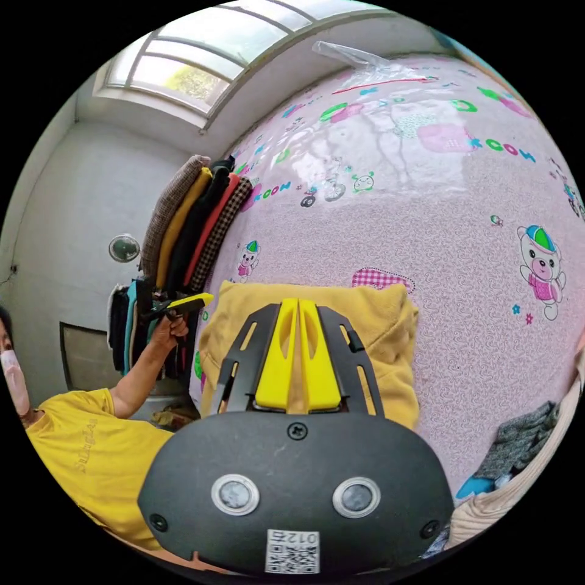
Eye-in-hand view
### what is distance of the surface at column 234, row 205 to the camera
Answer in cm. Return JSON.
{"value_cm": 67.0}

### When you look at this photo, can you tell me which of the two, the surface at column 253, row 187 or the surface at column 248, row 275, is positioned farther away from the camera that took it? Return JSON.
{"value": "surface at column 253, row 187"}

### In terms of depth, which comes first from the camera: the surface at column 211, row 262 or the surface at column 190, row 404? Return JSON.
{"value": "surface at column 211, row 262"}

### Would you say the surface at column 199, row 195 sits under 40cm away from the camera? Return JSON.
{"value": false}

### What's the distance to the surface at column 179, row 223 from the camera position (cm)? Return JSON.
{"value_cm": 58.3}

